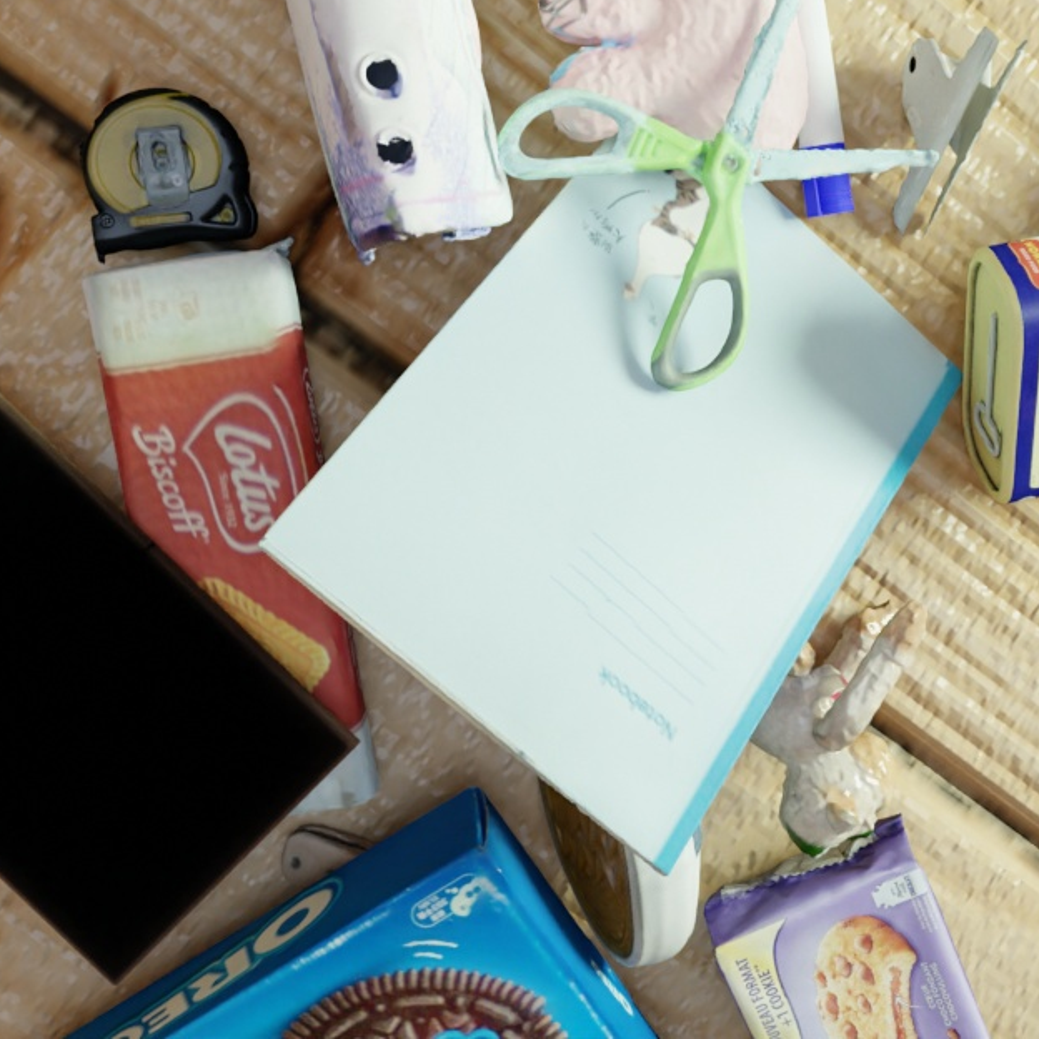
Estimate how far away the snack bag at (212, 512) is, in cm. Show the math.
Opposite edges: (201, 253), (296, 813)
Physical size ≈ 22.2 cm
Size in the image = √((296 - 201)² + (813 - 253)²) = 568 px
Focal length ≈ 1530 px
Depth = focal length × physical size / size in the image = 1530 × 22.2 / 568 = 59.8 cm
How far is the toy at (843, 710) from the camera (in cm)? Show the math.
Opposite edges: (863, 610), (806, 853)
Physical size ≈ 10.0 cm
Size in the image = √((863 - 806)² + (853 - 610)²) = 250 px
Depth = focal length × physical size / size in the image = 1530 × 10.0 / 250 = 61.2 cm
